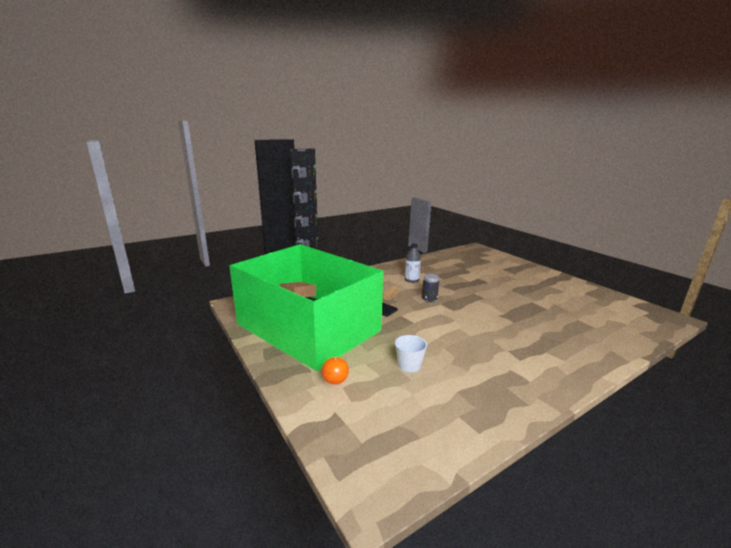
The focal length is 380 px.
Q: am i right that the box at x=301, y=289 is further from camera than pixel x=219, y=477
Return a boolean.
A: false
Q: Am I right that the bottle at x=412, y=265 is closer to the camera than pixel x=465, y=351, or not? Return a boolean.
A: false
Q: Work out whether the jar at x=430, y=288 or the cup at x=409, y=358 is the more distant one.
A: jar
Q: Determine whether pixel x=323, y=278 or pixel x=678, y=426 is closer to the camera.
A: pixel x=323, y=278
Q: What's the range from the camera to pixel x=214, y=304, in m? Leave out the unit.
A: 1.45
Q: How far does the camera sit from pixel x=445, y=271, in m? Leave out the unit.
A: 1.79
